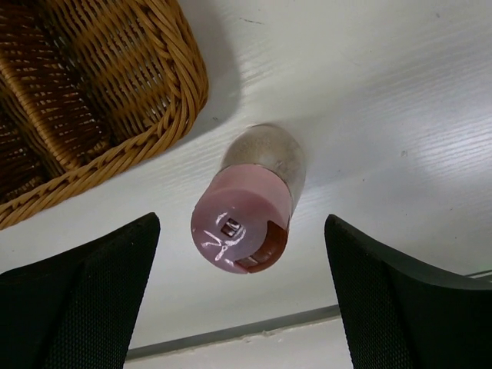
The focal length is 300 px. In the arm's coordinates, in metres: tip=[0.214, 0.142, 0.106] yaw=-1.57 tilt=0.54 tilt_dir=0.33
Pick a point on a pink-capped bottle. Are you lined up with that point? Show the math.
Pink-capped bottle: at (241, 215)
Spot straight below the gripper: (240, 221)
Offset right in the picture ≈ 0.003 m
Offset up in the picture ≈ 0.009 m
Picture right, in the arm's axes = (cos(yaw), sin(yaw)) = (cos(-1.57), sin(-1.57)) = (0.001, -1.000)
Picture up, in the arm's axes = (-sin(yaw), cos(yaw)) = (1.000, 0.001)
Move = offset right · picture right + offset up · picture up = 0.003 · (0.001, -1.000) + 0.009 · (1.000, 0.001) = (0.009, -0.003) m
Goal = tip + move = (0.214, 0.142) + (0.009, -0.003) = (0.223, 0.139) m
Distance to move = √(0.009² + (-0.003)²) = 0.009 m
Lined up (within 0.02 m)? 0.009 < 0.02, so yes
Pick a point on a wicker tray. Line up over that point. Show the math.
Wicker tray: at (104, 84)
Spot straight below the gripper: (240, 221)
Offset right in the picture ≈ -0.123 m
Offset up in the picture ≈ 0.061 m
Picture right, in the arm's axes = (cos(yaw), sin(yaw)) = (cos(-1.57), sin(-1.57)) = (0.001, -1.000)
Picture up, in the arm's axes = (-sin(yaw), cos(yaw)) = (1.000, 0.001)
Move = offset right · picture right + offset up · picture up = -0.123 · (0.001, -1.000) + 0.061 · (1.000, 0.001) = (0.061, 0.123) m
Goal = tip + move = (0.214, 0.142) + (0.061, 0.123) = (0.275, 0.265) m
Distance to move = √(0.061² + 0.123²) = 0.137 m
Lined up to begin with (within 0.02 m)? 0.137 ≥ 0.02, so no
